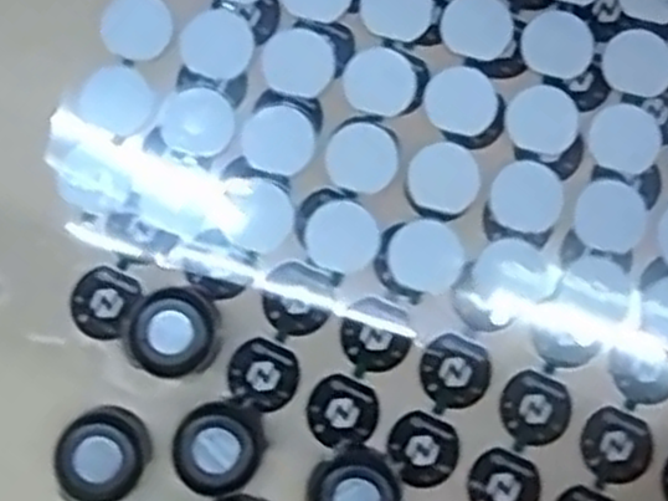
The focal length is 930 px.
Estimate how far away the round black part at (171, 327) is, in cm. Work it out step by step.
Edges: (124, 334), (216, 334)
True span ≈ 3.0 cm
Span in pixels = 216 - 124 = 92 px
Depth = focal length * true span / span in pixels = 930 * 3.0 / 92 = 30.3 cm
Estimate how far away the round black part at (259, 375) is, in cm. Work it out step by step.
Edges: (263, 338), (263, 412)
True span ≈ 2.5 cm
Span in pixels = 412 - 338 = 74 px
Depth = focal length * true span / span in pixels = 930 * 2.5 / 74 = 31.4 cm
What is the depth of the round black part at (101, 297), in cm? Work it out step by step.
Edges: (105, 265), (105, 340)
True span ≈ 2.5 cm
Span in pixels = 340 - 265 = 75 px
Depth = focal length * true span / span in pixels = 930 * 2.5 / 75 = 31.0 cm
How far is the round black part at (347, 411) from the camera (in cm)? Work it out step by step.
Edges: (337, 374), (337, 447)
True span ≈ 2.4 cm
Span in pixels = 447 - 374 = 73 px
Depth = focal length * true span / span in pixels = 930 * 2.4 / 73 = 30.6 cm
